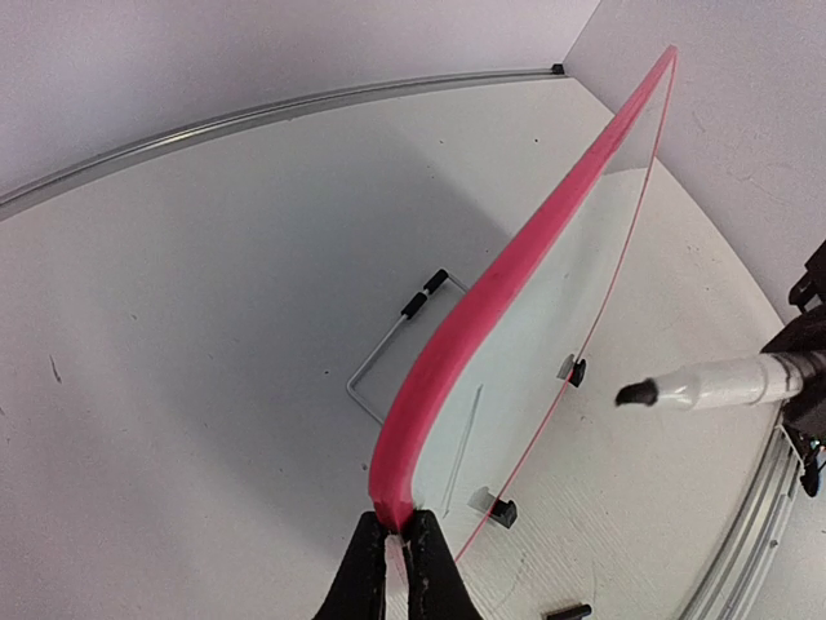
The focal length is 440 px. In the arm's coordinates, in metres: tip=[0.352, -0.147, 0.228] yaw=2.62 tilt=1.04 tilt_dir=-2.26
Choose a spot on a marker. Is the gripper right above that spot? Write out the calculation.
Marker: at (767, 377)
Where the gripper would land: (314, 541)
Gap right in the image ~ 0.054 m
Gap up in the image ~ 0.015 m
Image right, in the arm's axes = (cos(yaw), sin(yaw)) = (cos(2.62), sin(2.62)) = (-0.867, 0.498)
Image up, in the arm's axes = (-sin(yaw), cos(yaw)) = (-0.498, -0.867)
Move = gap right * image right + gap up * image up = 0.054 * (-0.867, 0.498) + 0.015 * (-0.498, -0.867) = (-0.054, 0.014) m
New position = tip + move = (0.352, -0.147) + (-0.054, 0.014) = (0.298, -0.133) m
Distance to move = sqrt((-0.054)**2 + 0.014**2) = 0.056 m
Lined up (within 0.02 m)? 0.056 >= 0.02, so no
